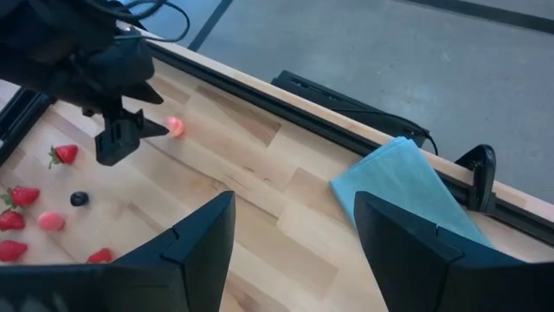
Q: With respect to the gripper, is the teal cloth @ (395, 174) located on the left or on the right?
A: right
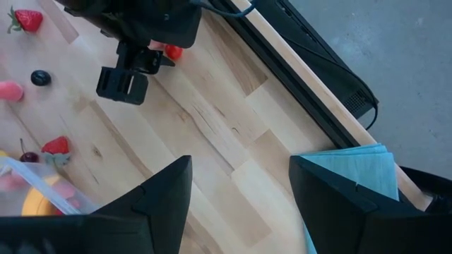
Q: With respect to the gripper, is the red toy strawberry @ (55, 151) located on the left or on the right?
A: left
